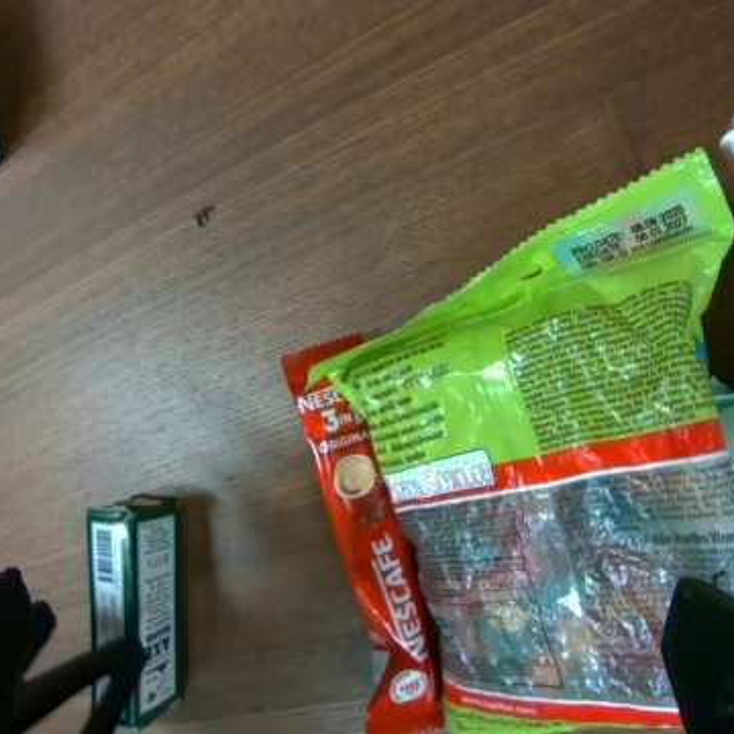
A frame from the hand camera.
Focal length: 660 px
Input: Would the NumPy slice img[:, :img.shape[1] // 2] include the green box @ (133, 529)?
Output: yes
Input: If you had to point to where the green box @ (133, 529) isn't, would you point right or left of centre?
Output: right
